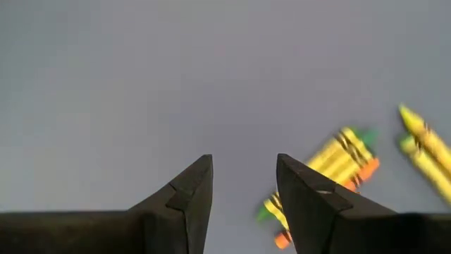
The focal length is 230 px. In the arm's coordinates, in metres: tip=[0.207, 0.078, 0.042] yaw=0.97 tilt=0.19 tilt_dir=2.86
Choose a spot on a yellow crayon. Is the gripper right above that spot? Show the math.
Yellow crayon: at (425, 134)
Going straight down, the gripper lands at: (244, 140)
Offset right in the picture ≈ 0.120 m
Offset up in the picture ≈ 0.006 m
Picture right, in the arm's axes = (cos(yaw), sin(yaw)) = (cos(0.97), sin(0.97)) = (0.565, 0.825)
Picture up, in the arm's axes = (-sin(yaw), cos(yaw)) = (-0.825, 0.565)
Move = offset right × picture right + offset up × picture up = 0.120 × (0.565, 0.825) + 0.006 × (-0.825, 0.565) = (0.063, 0.102) m
Target = tip + move = (0.207, 0.078) + (0.063, 0.102) = (0.270, 0.180) m
Distance to move = √(0.063² + 0.102²) = 0.120 m
Lined up (within 0.02 m)? 0.120 ≥ 0.02, so no
